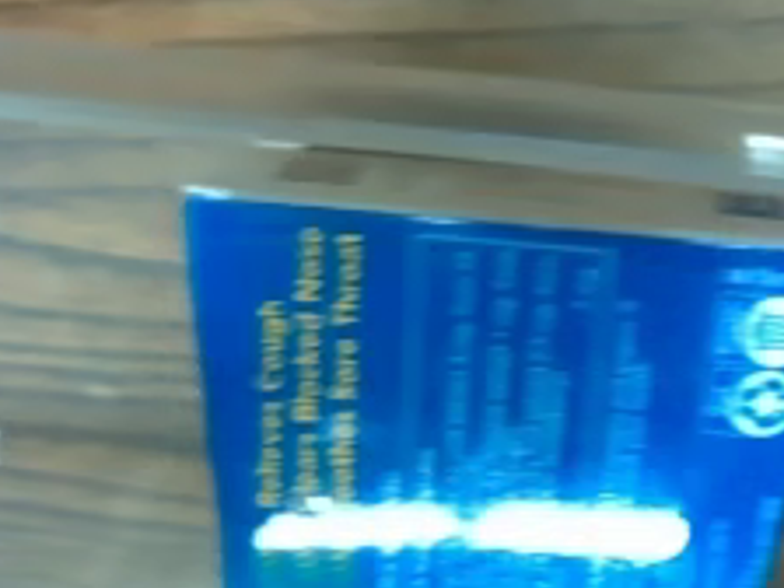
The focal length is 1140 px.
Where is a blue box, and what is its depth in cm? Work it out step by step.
Location: (512, 397)
Endpoints: (221, 522), (768, 572)
Apparent size = sqrt((768 - 221)^2 + (572 - 522)^2) = 549 px
Actual size ≈ 7.5 cm
Depth = focal length * actual size / apparent size = 1140 * 7.5 / 549 = 15.6 cm
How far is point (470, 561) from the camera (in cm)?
15.5
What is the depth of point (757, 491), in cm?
14.8
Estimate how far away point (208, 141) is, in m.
0.185
